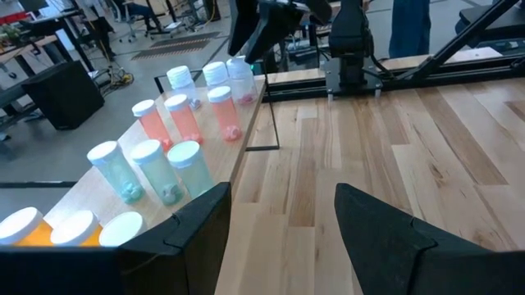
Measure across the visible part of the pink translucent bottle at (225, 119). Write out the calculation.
Physical size ≈ 6.5 cm
Opposite edges: (217, 87), (231, 140)
Size in the image = sqrt((231 - 217)^2 + (140 - 87)^2) = 55 px
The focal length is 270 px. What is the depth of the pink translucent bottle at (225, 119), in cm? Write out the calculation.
Depth = focal length * physical size / size in the image = 270 * 6.5 / 55 = 31.9 cm
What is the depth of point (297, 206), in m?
0.413
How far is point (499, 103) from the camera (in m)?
0.510
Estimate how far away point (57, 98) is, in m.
2.747
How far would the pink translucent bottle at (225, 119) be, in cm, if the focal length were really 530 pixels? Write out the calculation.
Depth = focal length * physical size / size in the image = 530 * 6.5 / 55 = 62.6 cm
